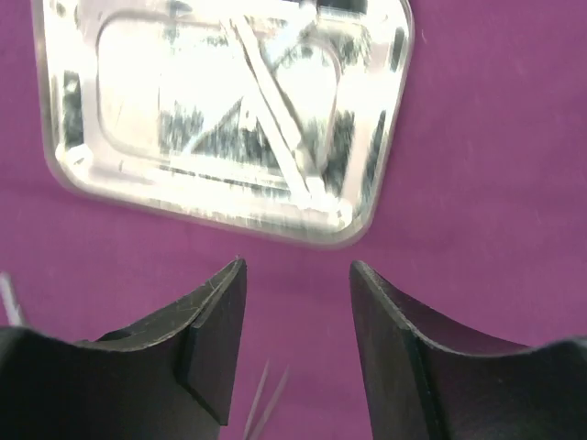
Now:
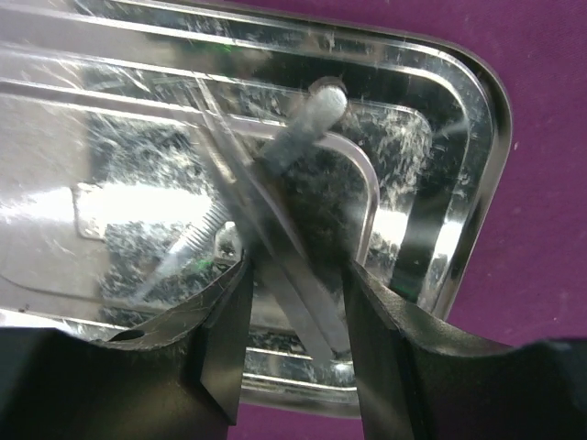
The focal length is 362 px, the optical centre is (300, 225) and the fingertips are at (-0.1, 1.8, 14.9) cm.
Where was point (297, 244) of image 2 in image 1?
[290, 112]
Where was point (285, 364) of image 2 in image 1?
[282, 208]
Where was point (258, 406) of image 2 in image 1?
[265, 240]
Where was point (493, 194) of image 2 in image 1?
[410, 69]
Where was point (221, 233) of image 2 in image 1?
[243, 104]
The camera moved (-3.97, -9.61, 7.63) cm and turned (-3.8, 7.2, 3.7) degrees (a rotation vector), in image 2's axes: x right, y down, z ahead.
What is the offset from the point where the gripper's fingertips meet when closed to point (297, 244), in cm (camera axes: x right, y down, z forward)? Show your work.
In image 1: (290, 112)
Lens distortion: small
With the camera's turn undone = (290, 112) rotated by (3.8, -7.2, -3.7) degrees = (235, 86)
Shift in y = 86 - 244 = -158 px
Pixels from centre = 86 - 225 = -139 px
Depth = (focal length · move down - pixels from centre · move ahead) / shift = (362 · (-9.61) - (-139) · 7.63) / (-158) = (-3478.82 - (-1060.57)) / (-158) = -2418.25 / (-158) = 15.3 cm
Right of the camera = (x - centre x) · depth / focal length = (297 - 300) · 15.3 / 362 = -0.1 cm
Down from the camera = (y - centre y) · depth / focal length = (244 - 225) · 15.3 / 362 = 0.8 cm
Offset = (right, down, depth) - fingertips = (-0.1, 0.8, 15.3) - (-0.1, 1.8, 14.9) = (0.0, -1.0, 0.4) cm
Would closing now pinch that exact spot? maybe
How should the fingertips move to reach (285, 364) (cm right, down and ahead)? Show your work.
In image 1: (282, 208)
Lens distortion: small
With the camera's turn undone = (282, 208) rotated by (3.8, -7.2, -3.7) degrees = (234, 186)
Shift in y = 186 - 364 = -178 px
Pixels from centre = 186 - 225 = -39 px
Depth = (focal length · move down - pixels from centre · move ahead) / shift = (362 · (-9.61) - (-39) · 7.63) / (-178) = (-3478.82 - (-297.57)) / (-178) = -3181.25 / (-178) = 17.9 cm
Right of the camera = (x - centre x) · depth / focal length = (285 - 300) · 17.9 / 362 = -0.7 cm
Down from the camera = (y - centre y) · depth / focal length = (364 - 225) · 17.9 / 362 = 6.9 cm
Offset = (right, down, depth) - fingertips = (-0.7, 6.9, 17.9) - (-0.1, 1.8, 14.9) = (-0.6, 5.1, 3.0) cm
Would closing now pinch that exact spot? no
